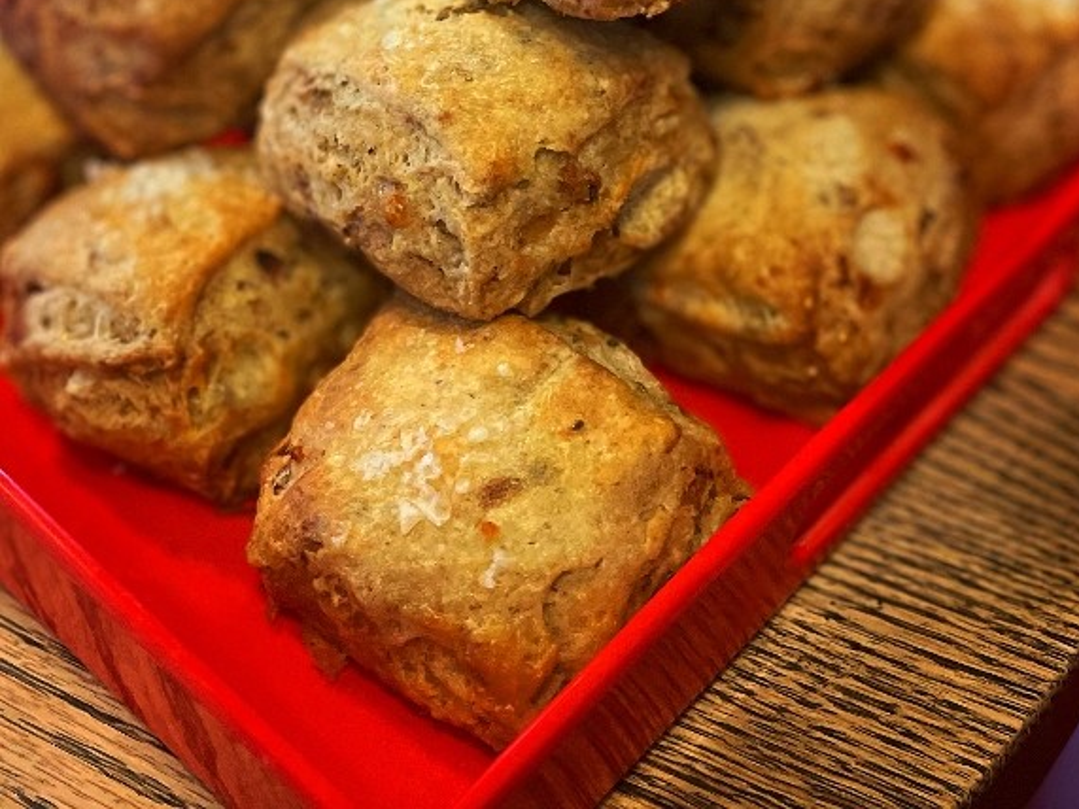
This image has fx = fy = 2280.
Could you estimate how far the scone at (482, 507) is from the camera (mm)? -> Approx. 333 mm.
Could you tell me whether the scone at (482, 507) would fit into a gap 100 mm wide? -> Yes.
